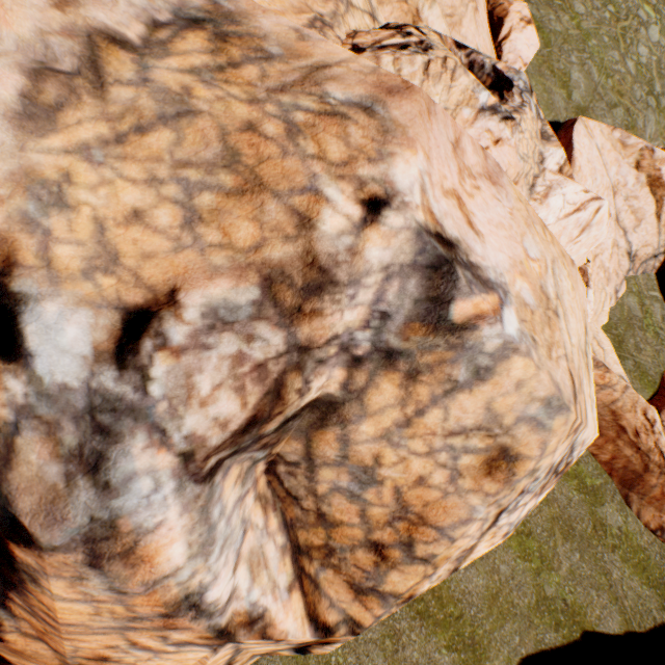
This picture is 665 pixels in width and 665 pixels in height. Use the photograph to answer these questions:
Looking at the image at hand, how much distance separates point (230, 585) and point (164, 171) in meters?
3.92

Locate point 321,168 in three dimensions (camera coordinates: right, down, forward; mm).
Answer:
(-86, -1285, 2611)

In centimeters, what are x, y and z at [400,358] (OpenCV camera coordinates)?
(66, 26, 322)

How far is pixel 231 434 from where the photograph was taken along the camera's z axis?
9.02 feet

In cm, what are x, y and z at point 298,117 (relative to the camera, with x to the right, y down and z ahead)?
(-28, -176, 272)

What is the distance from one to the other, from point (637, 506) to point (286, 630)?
41.1ft

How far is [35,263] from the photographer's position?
7.22ft

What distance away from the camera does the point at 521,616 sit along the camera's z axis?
8.59 metres

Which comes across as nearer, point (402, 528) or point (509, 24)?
point (402, 528)

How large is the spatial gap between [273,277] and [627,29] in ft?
84.0

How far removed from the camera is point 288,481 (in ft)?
13.0

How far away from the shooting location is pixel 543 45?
47.0 feet

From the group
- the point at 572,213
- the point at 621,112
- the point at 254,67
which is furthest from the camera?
the point at 621,112

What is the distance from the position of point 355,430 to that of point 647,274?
19242mm

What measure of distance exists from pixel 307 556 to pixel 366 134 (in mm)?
4669

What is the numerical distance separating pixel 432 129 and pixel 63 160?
123 inches

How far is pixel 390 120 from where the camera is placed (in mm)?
2938

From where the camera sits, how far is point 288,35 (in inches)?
124

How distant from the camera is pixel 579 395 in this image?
156 inches

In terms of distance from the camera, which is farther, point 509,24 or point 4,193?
point 509,24

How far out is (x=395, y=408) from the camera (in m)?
3.43

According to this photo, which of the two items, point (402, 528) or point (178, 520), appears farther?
point (402, 528)

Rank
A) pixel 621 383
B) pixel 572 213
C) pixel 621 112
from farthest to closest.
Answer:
pixel 621 112
pixel 621 383
pixel 572 213
